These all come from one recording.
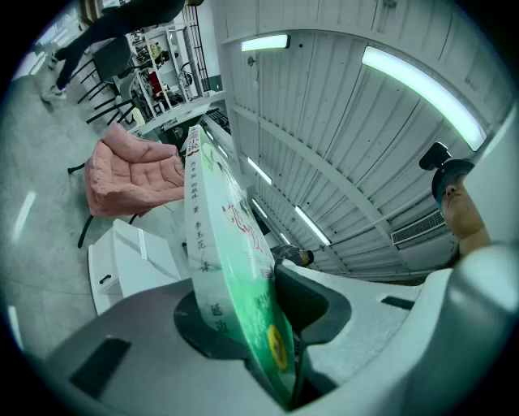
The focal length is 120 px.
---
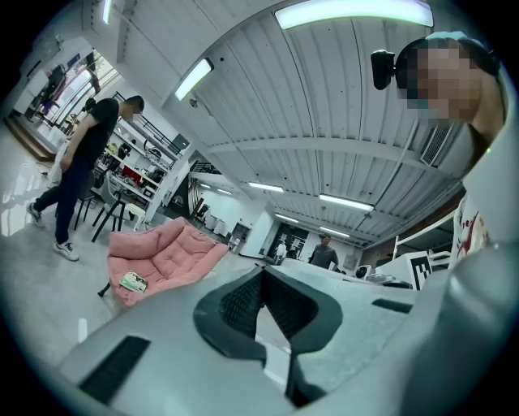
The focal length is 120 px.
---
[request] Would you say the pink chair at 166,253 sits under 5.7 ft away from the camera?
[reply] yes
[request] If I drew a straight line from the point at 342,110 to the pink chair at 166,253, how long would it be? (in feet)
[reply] 8.6 ft
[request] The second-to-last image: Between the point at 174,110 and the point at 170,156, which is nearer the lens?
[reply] the point at 170,156
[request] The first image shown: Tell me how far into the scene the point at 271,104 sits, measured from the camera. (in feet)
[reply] 6.9 ft
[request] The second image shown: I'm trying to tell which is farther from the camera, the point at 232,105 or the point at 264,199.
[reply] the point at 264,199
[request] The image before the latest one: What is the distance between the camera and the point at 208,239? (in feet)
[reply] 0.2 ft
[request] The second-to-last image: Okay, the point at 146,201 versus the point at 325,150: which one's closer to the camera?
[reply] the point at 146,201
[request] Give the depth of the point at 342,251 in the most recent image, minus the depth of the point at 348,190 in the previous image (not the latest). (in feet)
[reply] 9.6 ft
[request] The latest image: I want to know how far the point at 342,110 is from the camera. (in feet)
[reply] 4.0 ft
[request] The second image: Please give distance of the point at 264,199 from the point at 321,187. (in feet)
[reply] 8.5 ft
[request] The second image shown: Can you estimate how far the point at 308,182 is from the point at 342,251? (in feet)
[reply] 12.5 ft
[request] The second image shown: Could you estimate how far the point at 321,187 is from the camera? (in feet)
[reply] 9.9 ft
